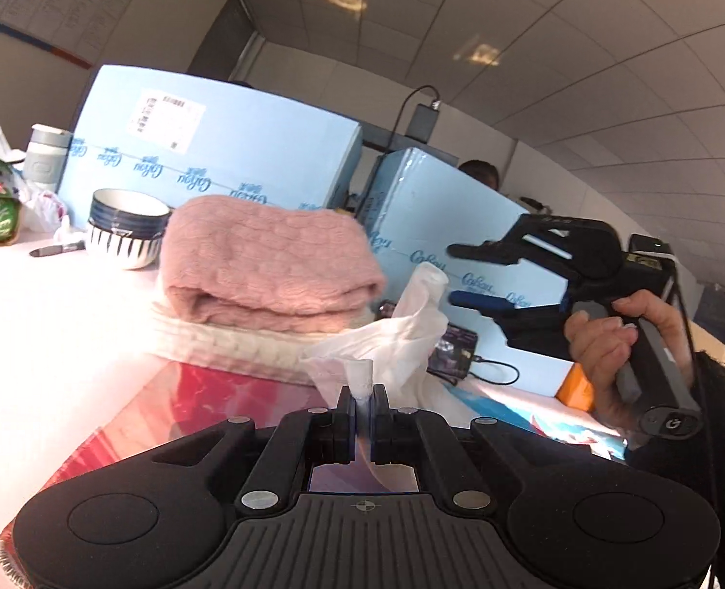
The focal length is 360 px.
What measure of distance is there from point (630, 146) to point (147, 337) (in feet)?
12.676

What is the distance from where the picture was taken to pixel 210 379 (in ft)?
0.851

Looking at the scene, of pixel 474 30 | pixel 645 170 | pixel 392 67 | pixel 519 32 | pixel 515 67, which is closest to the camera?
pixel 519 32

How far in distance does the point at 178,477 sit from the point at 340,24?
3870 mm

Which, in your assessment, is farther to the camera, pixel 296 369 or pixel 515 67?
pixel 515 67

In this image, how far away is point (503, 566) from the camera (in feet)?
0.131

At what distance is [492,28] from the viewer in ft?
6.740

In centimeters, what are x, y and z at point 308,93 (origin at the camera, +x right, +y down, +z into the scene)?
(-64.2, -237.1, 376.3)

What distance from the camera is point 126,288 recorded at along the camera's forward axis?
0.337 meters

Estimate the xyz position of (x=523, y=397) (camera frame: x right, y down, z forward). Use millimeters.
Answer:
(276, 175, 559)

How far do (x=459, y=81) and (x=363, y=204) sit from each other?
352.9 centimetres

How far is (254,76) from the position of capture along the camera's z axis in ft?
12.056

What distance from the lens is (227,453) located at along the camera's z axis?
74 mm

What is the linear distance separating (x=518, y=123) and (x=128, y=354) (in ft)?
14.163

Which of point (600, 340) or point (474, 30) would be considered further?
point (474, 30)

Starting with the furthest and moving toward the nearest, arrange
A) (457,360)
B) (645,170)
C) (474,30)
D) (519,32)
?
(645,170)
(474,30)
(519,32)
(457,360)

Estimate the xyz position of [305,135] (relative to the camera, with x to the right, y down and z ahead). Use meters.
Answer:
(-0.073, -0.205, 0.429)

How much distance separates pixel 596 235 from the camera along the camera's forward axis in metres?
0.206

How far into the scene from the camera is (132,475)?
5.8cm

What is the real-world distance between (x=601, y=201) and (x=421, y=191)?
16.396 feet

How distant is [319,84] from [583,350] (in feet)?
14.452

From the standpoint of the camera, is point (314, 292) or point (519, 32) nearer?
point (314, 292)

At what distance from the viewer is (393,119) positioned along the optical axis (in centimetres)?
391.1
